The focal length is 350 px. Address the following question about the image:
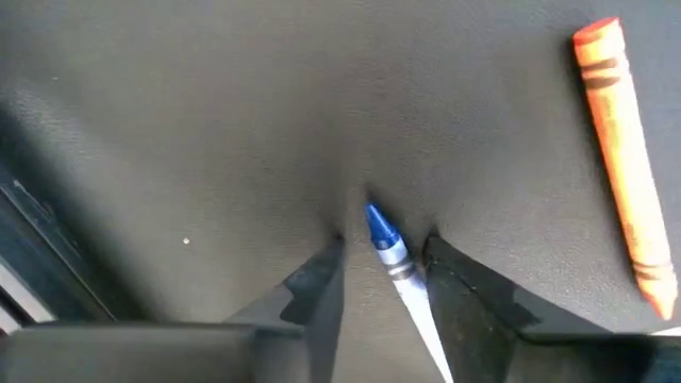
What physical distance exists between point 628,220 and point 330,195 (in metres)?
0.086

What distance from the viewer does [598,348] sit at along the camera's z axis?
39mm

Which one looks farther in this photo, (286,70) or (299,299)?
(286,70)

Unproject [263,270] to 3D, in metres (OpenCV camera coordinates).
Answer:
(-0.027, 0.026, 0.116)

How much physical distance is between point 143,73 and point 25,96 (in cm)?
3.6

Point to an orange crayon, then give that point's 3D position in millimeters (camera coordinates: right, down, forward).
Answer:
(625,217), at (80, 6, 97)

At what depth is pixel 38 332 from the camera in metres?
0.036

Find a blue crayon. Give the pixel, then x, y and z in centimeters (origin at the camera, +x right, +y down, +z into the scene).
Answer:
[385, 244], at (1.2, 1.5, 10.2)

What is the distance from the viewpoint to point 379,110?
91mm

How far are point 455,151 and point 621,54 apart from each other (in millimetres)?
42

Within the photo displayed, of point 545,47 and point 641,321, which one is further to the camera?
point 641,321

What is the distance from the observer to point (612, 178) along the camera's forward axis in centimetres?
9.3

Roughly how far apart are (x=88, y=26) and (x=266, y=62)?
4.6 cm

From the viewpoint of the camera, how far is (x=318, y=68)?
0.287ft

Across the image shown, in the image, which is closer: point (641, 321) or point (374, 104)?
point (374, 104)

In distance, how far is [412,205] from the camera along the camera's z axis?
4.02 inches

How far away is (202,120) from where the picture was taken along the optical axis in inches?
3.74

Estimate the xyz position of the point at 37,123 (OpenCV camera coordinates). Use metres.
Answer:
(-0.088, -0.020, 0.098)

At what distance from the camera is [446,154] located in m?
0.095
